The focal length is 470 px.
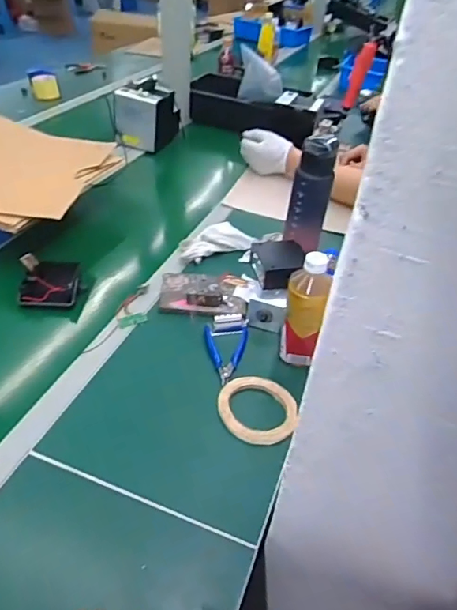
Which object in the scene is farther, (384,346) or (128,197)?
(128,197)

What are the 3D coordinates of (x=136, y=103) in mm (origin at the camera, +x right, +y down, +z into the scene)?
(-241, -531, 1244)

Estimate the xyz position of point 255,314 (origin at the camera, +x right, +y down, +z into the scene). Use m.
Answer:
(0.045, 0.015, 0.793)

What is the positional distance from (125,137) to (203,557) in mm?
1114

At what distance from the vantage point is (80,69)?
6.145 ft

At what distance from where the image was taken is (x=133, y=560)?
0.522 metres

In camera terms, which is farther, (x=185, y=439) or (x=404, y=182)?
(x=185, y=439)

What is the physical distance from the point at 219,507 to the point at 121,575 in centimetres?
19.7

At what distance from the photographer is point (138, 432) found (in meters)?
0.698

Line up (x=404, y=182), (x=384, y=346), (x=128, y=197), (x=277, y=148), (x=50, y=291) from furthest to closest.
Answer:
1. (x=128, y=197)
2. (x=277, y=148)
3. (x=50, y=291)
4. (x=384, y=346)
5. (x=404, y=182)

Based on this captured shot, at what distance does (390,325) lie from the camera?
32.2cm

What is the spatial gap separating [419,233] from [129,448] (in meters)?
0.545

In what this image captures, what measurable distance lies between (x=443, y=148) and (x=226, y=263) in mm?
711

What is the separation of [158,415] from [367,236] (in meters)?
0.509

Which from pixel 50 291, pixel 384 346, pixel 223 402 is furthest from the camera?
pixel 50 291

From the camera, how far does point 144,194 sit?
137.4cm

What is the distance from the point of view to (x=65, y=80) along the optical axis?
1.835m

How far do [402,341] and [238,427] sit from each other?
0.346 meters

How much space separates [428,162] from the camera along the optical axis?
0.817 feet

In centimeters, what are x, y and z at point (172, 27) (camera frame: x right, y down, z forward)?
(-16.2, -80.0, 136.2)

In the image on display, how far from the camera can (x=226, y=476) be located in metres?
0.696

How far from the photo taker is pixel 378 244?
28.9cm

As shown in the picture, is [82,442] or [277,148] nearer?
[82,442]
